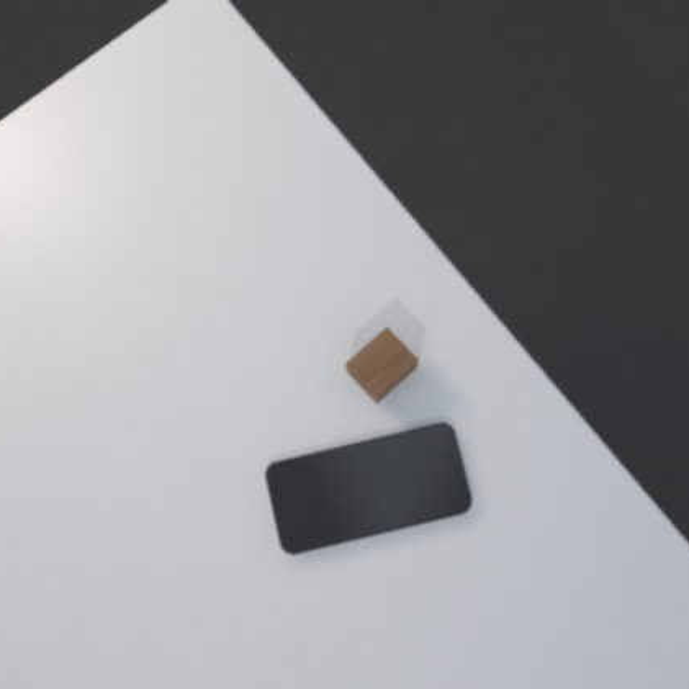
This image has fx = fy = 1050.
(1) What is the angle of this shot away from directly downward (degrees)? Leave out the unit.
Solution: 13
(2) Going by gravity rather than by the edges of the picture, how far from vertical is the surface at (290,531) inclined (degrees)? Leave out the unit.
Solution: 90
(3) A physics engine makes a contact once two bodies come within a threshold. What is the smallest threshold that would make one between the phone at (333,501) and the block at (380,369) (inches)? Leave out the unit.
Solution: 1
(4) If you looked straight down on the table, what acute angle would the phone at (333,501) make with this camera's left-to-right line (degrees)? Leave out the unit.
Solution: 13
